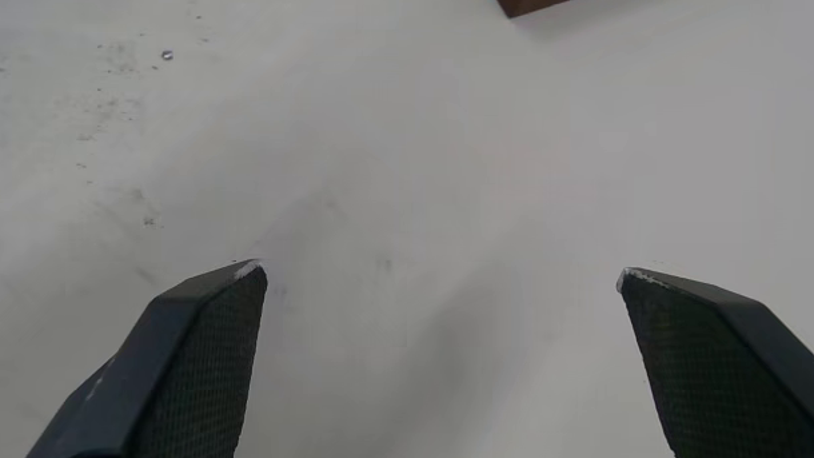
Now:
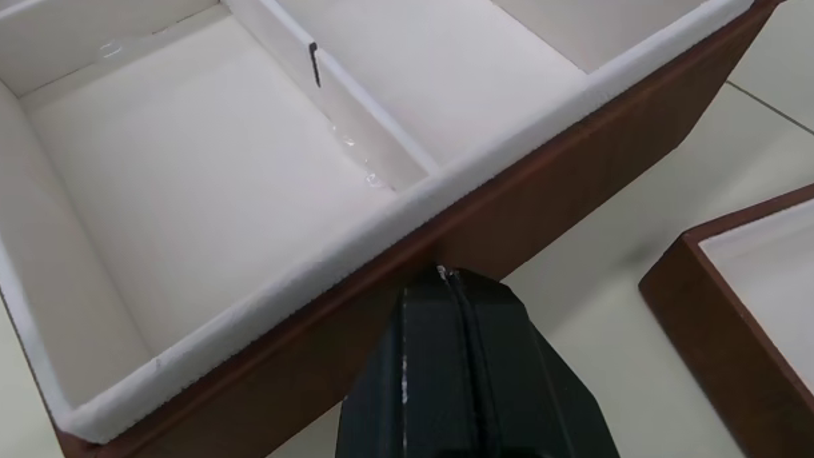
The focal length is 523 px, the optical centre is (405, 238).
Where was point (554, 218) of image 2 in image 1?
out of view
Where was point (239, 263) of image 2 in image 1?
out of view
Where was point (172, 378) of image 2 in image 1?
out of view
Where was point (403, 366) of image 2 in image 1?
on the gripper
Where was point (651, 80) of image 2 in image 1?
out of view
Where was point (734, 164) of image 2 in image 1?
out of view
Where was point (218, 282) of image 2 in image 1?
out of view
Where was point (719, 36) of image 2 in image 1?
out of view
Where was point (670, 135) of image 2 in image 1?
out of view
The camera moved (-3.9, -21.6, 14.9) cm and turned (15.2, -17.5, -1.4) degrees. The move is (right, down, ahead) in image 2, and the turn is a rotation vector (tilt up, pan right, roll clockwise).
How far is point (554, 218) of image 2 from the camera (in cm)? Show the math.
Same point in image 1: out of view, so can't triangulate
Depth by eye ≈ 13.7 cm
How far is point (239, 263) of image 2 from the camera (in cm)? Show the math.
Same point in image 1: out of view, so can't triangulate
Depth by eye ≈ 14.6 cm
